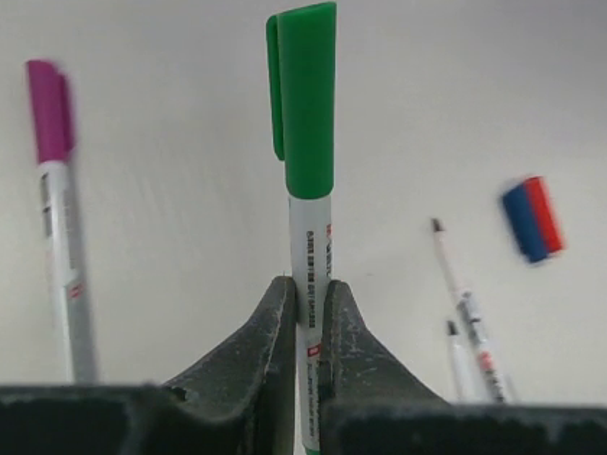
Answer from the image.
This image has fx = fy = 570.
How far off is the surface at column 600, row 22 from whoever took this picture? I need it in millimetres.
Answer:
The depth is 340 millimetres.
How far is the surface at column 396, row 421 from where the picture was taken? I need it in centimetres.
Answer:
Looks like 3.3 centimetres.
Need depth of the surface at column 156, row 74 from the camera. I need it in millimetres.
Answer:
Around 249 millimetres.
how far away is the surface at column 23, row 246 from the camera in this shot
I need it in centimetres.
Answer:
The camera is 22.0 centimetres from the surface at column 23, row 246.
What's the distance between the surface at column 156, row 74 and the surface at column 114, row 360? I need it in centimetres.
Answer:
Estimated: 12.1 centimetres.
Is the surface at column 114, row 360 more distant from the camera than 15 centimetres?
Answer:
yes
